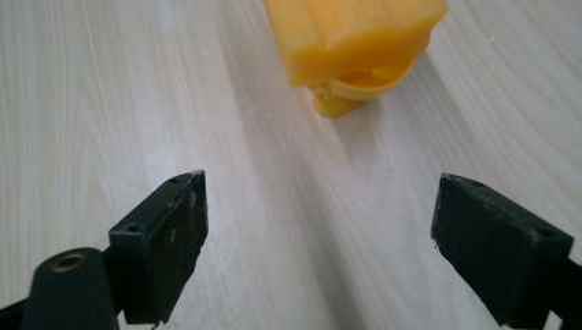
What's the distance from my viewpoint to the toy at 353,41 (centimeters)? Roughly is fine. 12 centimeters.
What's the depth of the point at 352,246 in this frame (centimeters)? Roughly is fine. 18 centimeters.
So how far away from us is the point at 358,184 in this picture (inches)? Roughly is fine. 7 inches.
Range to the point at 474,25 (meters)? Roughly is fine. 0.22 meters.
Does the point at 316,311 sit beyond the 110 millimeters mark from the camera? Yes.
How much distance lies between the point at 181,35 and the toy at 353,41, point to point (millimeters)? 169 millimeters.
